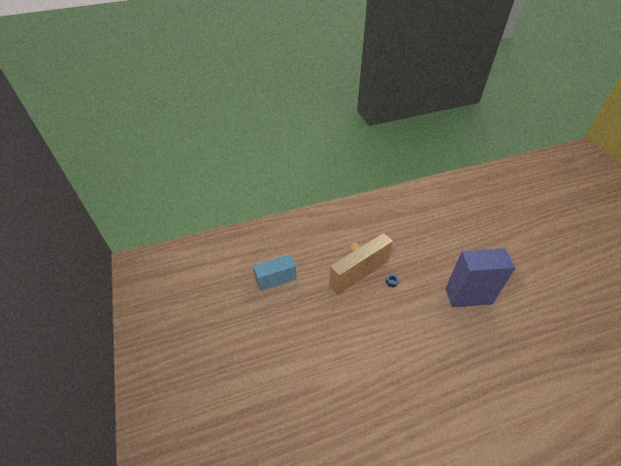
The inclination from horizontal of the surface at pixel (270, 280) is 89°.
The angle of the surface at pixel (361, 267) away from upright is 1°.
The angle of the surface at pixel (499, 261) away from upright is 90°.
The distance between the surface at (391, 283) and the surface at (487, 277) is 25.4 centimeters.
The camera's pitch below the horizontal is 49°.
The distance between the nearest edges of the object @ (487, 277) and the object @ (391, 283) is 13.1 centimeters.
